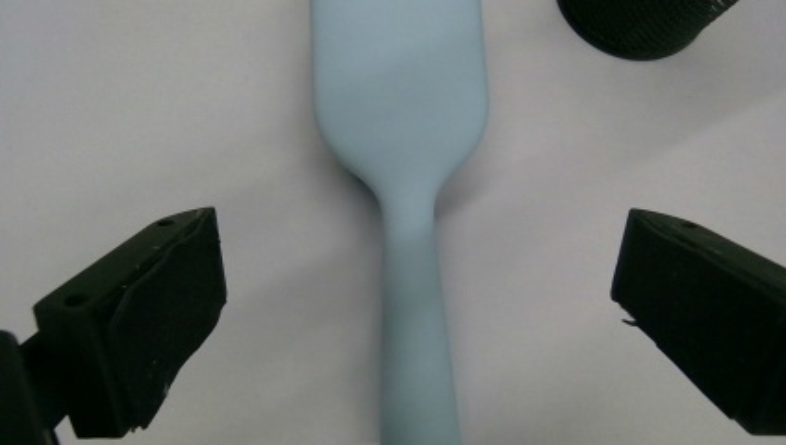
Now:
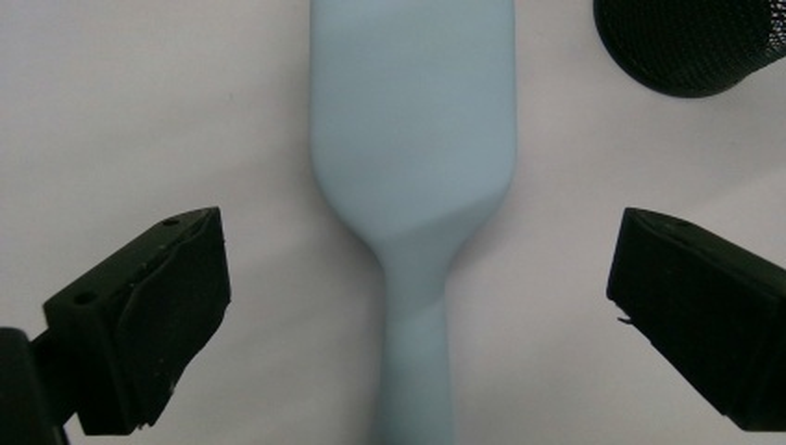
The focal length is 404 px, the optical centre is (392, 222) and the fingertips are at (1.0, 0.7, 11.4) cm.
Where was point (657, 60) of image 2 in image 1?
[610, 26]
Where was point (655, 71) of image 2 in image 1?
[611, 37]
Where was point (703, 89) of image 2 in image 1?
[656, 51]
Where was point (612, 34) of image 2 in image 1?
[572, 9]
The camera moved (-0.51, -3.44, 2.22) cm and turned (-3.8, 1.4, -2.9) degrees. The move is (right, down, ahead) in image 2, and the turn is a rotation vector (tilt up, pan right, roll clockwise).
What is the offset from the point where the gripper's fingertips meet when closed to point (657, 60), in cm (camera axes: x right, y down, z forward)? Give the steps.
Match in image 1: (610, 26)
Lens distortion: small
Corrected for the turn = (610, 26) rotated by (3.8, -1.4, 2.9) degrees = (615, 6)
Parallax in y = 6 - 60 = -54 px
Pixels from centre = 6 - 222 = -216 px
Depth = (focal length × move down - pixels from centre × move ahead) / parallax = (404 × (-3.44) - (-216) × 2.22) / (-54) = (-1389.76 - (-479.52)) / (-54) = -910.24 / (-54) = 16.9 cm
Right of the camera ≈ 11.2 cm
Down from the camera ≈ -6.9 cm
From the fingertips = (right, down, depth) - fingertips = (11.2, -6.9, 16.9) - (1.0, 0.7, 11.4) = (10.2, -7.6, 5.5) cm
Between the fingers? no
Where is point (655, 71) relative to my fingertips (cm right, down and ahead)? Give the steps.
Match in image 1: (611, 37)
Lens distortion: small
Corrected for the turn = (611, 37) rotated by (3.8, -1.4, 2.9) degrees = (615, 18)
Parallax in y = 18 - 71 = -53 px
Pixels from centre = 18 - 222 = -204 px
Depth = (focal length × move down - pixels from centre × move ahead) / parallax = (404 × (-3.44) - (-204) × 2.22) / (-53) = (-1389.76 - (-452.88)) / (-53) = -936.88 / (-53) = 17.7 cm
Right of the camera = (x - centre x) × depth / focal length = (655 - 392) × 17.7 / 404 = 11.5 cm
Down from the camera = (y - centre y) × depth / focal length = (71 - 222) × 17.7 / 404 = -6.6 cm
From the fingertips = (right, down, depth) - fingertips = (11.5, -6.6, 17.7) - (1.0, 0.7, 11.4) = (10.5, -7.3, 6.3) cm
Between the fingers? no
